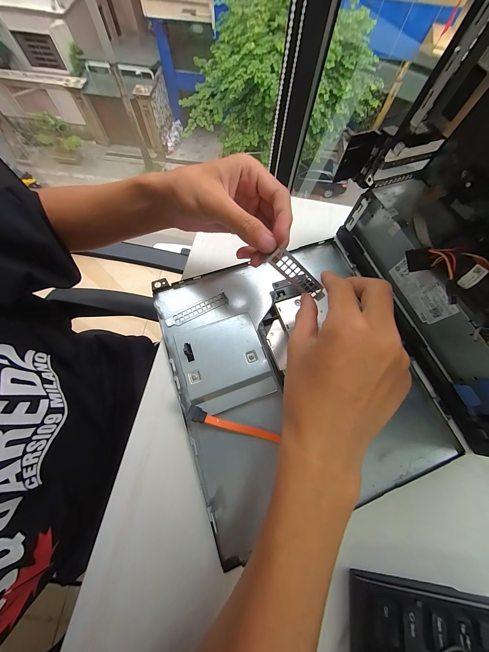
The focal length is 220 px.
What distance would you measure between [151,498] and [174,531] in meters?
0.036

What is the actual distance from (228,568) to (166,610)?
0.181ft

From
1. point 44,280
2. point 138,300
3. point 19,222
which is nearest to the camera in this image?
point 19,222

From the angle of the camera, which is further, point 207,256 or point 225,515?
point 207,256

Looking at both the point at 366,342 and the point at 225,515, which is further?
the point at 225,515

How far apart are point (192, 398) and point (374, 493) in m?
0.205

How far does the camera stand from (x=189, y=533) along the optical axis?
0.677 feet

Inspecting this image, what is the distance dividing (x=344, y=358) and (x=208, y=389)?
14.8 cm

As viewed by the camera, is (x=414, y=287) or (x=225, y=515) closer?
(x=225, y=515)

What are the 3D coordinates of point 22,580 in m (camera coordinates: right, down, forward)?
(-0.196, 0.225, 0.195)

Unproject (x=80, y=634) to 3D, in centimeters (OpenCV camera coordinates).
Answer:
(-13.2, 24.8, 17.8)

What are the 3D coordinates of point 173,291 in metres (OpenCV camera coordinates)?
(-0.095, -0.046, 0.294)

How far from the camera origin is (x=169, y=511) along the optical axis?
8.33 inches

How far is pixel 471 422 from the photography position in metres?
0.231

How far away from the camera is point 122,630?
177 millimetres

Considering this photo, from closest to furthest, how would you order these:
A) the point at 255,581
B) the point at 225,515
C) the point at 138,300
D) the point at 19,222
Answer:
the point at 255,581 → the point at 225,515 → the point at 19,222 → the point at 138,300

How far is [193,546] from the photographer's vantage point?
0.666 feet

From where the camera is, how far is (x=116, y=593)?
0.189 m

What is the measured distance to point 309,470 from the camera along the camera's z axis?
0.136 meters

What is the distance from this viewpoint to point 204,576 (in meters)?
0.193

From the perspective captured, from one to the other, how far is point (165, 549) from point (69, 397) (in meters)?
0.241

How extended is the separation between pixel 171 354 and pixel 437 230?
33.0 cm

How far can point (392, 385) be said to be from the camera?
0.141 meters
